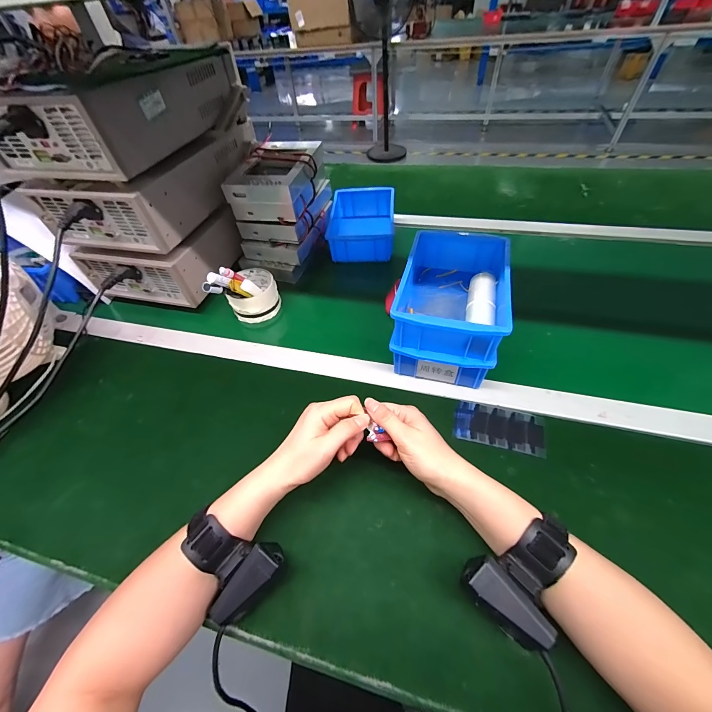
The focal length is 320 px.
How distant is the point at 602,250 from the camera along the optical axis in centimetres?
64.0

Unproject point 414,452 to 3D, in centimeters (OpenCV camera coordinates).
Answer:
(5.5, 9.2, 29.9)

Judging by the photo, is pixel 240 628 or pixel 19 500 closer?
pixel 240 628

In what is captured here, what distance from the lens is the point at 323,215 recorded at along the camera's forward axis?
667 millimetres

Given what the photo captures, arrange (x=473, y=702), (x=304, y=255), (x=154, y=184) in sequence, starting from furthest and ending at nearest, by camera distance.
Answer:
(x=304, y=255) > (x=154, y=184) > (x=473, y=702)

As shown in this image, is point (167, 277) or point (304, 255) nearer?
point (167, 277)

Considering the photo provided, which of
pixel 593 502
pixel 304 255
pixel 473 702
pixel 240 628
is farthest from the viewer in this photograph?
pixel 304 255

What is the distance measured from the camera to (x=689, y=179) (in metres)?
0.821

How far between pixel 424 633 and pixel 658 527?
26.6 cm

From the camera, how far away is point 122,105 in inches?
14.99

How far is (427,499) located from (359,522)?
3.17 inches

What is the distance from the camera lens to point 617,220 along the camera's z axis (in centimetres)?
72.7

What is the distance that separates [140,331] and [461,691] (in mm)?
644

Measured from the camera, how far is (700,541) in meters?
0.319

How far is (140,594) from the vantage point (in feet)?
0.887

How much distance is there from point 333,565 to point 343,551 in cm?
1.6

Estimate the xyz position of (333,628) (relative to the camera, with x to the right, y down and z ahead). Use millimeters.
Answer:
(-21, 251, 291)

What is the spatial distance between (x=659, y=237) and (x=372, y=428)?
0.759 metres

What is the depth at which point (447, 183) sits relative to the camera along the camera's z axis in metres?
0.871

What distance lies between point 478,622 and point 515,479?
5.77 inches

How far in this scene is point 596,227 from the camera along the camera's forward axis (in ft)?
2.266

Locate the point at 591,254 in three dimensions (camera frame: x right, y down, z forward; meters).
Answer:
(0.482, -0.207, 0.647)

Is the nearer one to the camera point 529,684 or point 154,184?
point 529,684
